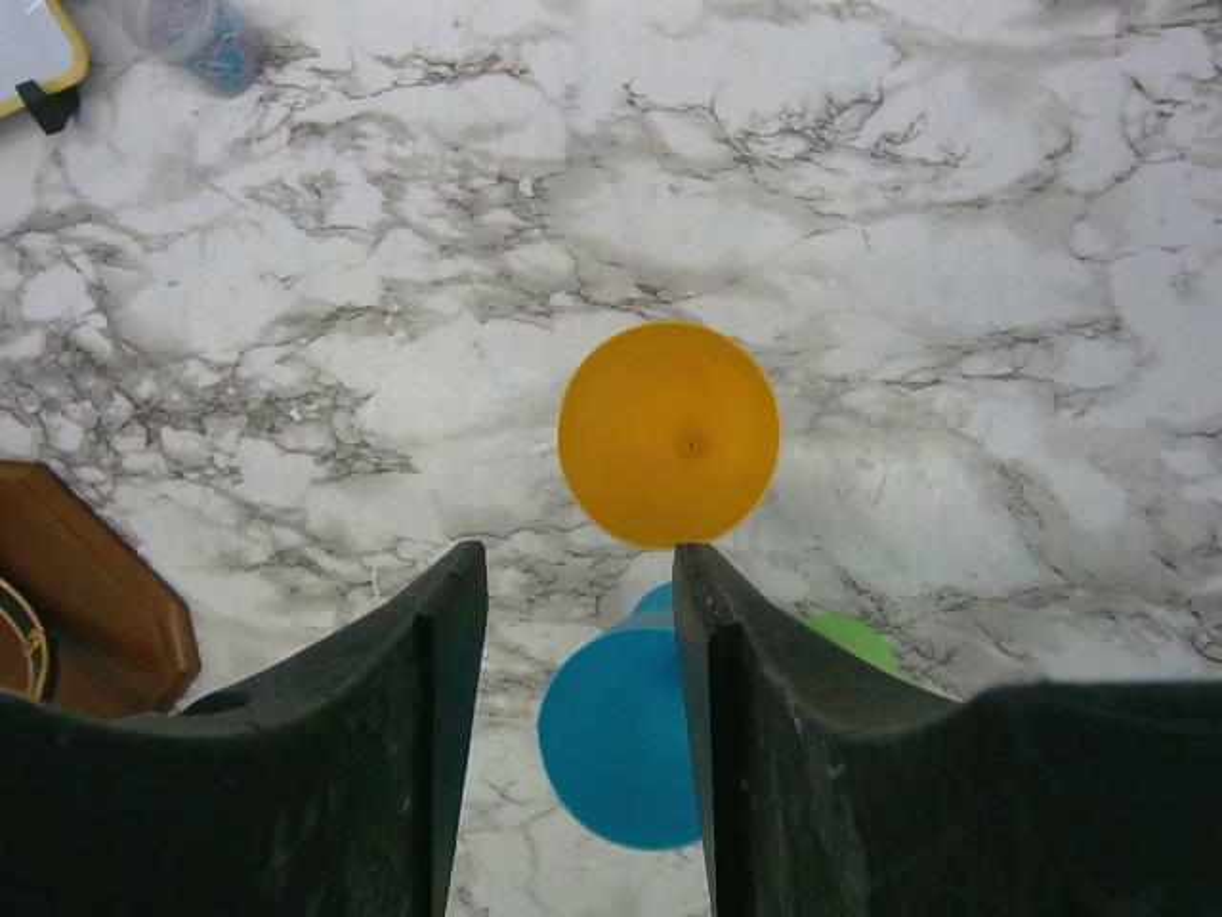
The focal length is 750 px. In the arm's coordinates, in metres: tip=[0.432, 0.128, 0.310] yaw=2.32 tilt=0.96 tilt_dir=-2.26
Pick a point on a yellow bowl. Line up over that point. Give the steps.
Yellow bowl: pixel (669, 415)
Going straight down, the gripper lands at: (657, 532)
Error right in the picture ≈ 0.005 m
Error up in the picture ≈ 0.042 m
Picture right, in the arm's axes = (cos(yaw), sin(yaw)) = (cos(2.32), sin(2.32)) = (-0.681, 0.732)
Picture up, in the arm's axes = (-sin(yaw), cos(yaw)) = (-0.732, -0.681)
Move = error right · picture right + error up · picture up = 0.005 · (-0.681, 0.732) + 0.042 · (-0.732, -0.681) = (-0.034, -0.025) m
Goal = tip + move = (0.432, 0.128) + (-0.034, -0.025) = (0.398, 0.103) m
Length of the move = √((-0.034)² + (-0.025)²) = 0.042 m
Lined up before moving (within 0.02 m)? 0.042 ≥ 0.02, so no
